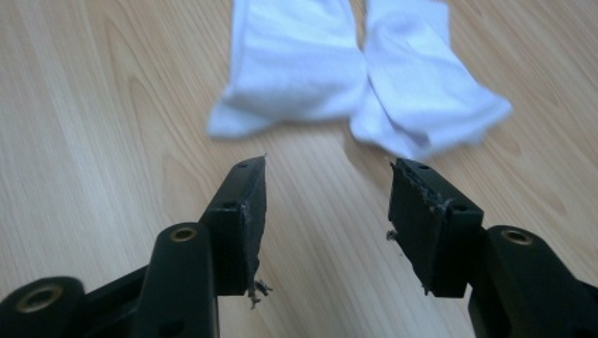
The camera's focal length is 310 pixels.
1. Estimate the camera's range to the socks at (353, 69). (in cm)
Roughly 20.9 centimetres.
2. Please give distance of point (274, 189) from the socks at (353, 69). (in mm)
Looks like 98 millimetres.
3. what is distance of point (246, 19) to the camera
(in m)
Somewhere near 0.221 metres.
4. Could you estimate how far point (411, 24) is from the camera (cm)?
Point (411, 24) sits about 24.4 centimetres away.
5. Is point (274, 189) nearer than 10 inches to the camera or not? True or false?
True.
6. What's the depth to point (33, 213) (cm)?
It's about 16.0 centimetres away.
